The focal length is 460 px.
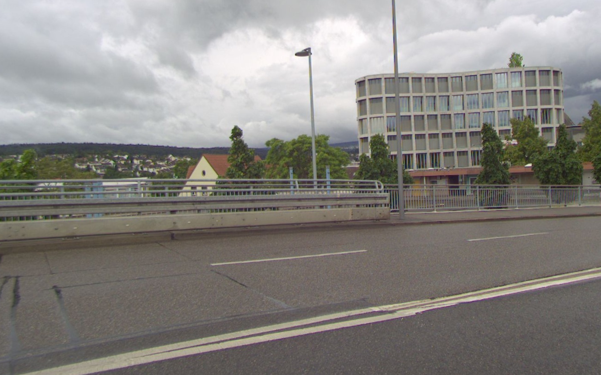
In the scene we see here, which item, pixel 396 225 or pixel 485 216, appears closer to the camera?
pixel 396 225

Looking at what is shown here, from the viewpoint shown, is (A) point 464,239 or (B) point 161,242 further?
(B) point 161,242

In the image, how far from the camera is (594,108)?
59808 mm

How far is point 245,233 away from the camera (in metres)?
10.8

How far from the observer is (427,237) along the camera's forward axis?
10018mm

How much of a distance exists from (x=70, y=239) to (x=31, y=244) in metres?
0.66

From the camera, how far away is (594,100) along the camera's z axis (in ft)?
197

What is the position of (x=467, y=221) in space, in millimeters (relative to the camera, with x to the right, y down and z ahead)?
(4974, 980, 13437)

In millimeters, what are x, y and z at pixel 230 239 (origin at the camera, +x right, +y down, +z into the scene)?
(-1647, 1182, 11024)

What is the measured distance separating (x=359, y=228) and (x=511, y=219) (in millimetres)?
5690

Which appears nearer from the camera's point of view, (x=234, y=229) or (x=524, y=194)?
(x=234, y=229)

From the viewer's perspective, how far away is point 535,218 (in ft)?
47.9

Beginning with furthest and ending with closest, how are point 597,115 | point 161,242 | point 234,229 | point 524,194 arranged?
1. point 597,115
2. point 524,194
3. point 234,229
4. point 161,242

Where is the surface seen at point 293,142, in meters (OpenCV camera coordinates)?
(-0.87, -5.81, 61.06)

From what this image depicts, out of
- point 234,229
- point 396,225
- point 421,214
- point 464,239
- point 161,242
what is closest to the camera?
point 464,239

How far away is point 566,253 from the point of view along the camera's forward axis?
781 centimetres

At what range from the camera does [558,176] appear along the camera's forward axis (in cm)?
2274

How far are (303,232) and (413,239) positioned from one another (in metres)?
3.16

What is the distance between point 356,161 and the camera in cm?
1751

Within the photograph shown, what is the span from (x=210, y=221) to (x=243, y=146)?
14.0 ft

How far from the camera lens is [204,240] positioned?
10741 mm

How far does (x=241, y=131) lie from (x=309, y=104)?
3.18 metres

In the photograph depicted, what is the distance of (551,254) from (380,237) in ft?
11.5
